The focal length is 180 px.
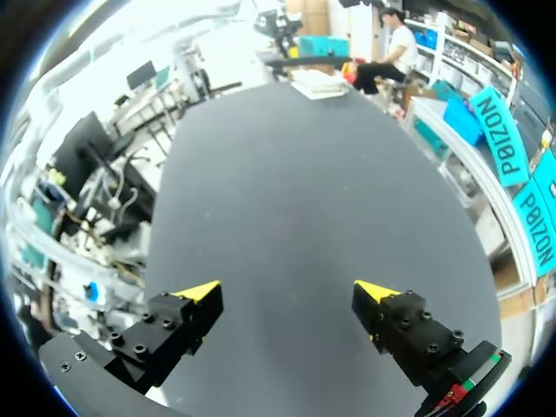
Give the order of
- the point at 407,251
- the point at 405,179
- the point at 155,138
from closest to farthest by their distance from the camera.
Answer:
the point at 407,251 < the point at 405,179 < the point at 155,138

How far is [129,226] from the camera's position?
0.811 m

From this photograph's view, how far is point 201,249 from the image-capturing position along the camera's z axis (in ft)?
0.947

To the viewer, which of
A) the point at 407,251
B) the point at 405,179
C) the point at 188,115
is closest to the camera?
the point at 407,251

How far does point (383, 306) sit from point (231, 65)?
3397 mm

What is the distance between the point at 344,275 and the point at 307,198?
0.482 feet

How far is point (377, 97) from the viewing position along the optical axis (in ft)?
5.431

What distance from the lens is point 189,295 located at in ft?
0.272

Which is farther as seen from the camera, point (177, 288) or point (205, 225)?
point (205, 225)

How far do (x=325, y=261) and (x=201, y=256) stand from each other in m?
0.200

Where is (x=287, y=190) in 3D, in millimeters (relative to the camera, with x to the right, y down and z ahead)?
(1, -46, 336)

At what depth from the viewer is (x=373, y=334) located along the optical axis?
2.87 inches

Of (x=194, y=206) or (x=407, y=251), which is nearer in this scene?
(x=407, y=251)

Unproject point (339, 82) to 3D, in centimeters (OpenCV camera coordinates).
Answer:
(18.3, -46.0, 49.8)

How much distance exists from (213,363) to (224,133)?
0.534 meters

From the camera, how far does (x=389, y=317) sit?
6.2cm

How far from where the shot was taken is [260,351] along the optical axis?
20.1 centimetres

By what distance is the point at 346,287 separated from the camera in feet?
0.782

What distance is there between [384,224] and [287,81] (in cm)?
73.7

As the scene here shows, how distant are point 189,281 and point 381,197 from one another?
1.207 ft

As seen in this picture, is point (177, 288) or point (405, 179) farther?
point (405, 179)

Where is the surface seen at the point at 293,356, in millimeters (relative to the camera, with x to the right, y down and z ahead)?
(9, 188, 194)

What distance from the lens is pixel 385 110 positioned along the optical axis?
170.6cm
